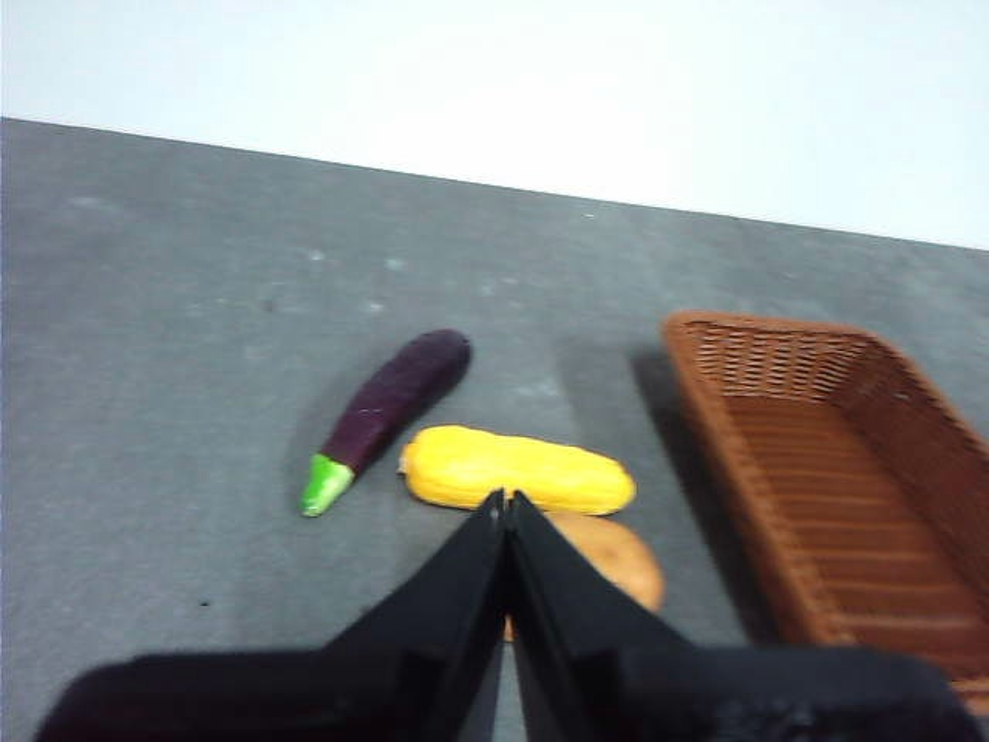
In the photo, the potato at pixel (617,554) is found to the right of the gripper.
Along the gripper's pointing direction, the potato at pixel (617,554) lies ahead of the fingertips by 16.3 cm.
